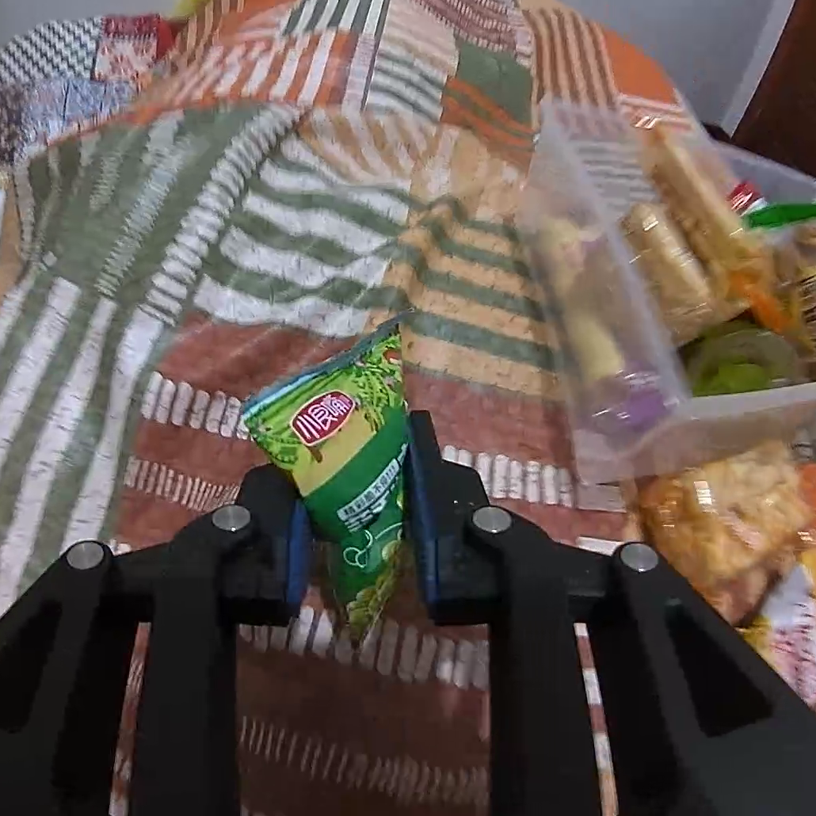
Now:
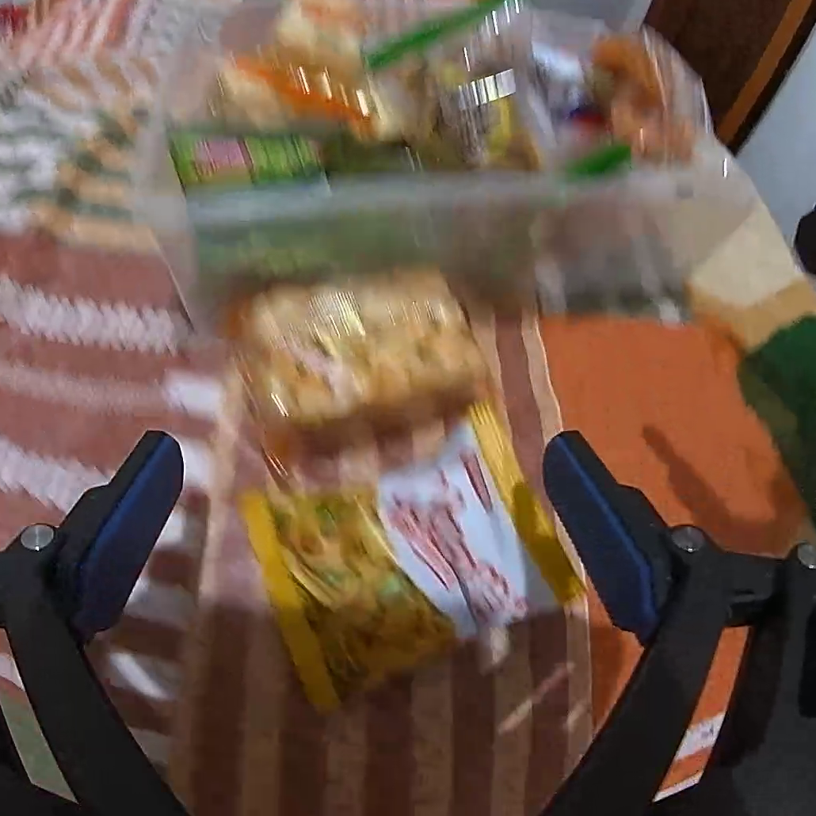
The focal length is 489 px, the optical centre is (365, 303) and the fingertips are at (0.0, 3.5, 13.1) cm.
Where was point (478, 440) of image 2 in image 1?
[815, 576]
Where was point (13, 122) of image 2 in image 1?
[290, 182]
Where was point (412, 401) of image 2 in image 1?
[779, 550]
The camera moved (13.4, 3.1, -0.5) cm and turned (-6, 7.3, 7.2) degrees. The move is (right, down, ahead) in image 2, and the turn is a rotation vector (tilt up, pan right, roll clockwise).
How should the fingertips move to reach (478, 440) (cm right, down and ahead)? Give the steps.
Match in image 1: (815, 576)
Lens distortion: too large to triangulate
Estimated depth ≈ 13.4 cm
Right of the camera ≈ 3.2 cm
Down from the camera ≈ 3.9 cm
From the fingertips = (right, down, depth) - fingertips = (3.2, 3.9, 13.4) - (0.0, 3.5, 13.1) = (3.2, 0.4, 0.3) cm
Would closing now pinch that exact spot? maybe
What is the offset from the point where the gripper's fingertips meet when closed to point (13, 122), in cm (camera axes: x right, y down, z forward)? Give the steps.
Match in image 1: (290, 182)
Lens distortion: too large to triangulate
Estimated depth ≈ 21.6 cm
Right of the camera ≈ -20.6 cm
Down from the camera ≈ -10.6 cm
From the fingertips = (right, down, depth) - fingertips = (-20.6, -10.6, 21.6) - (0.0, 3.5, 13.1) = (-20.6, -14.1, 8.5) cm
Would closing now pinch that exact spot? no
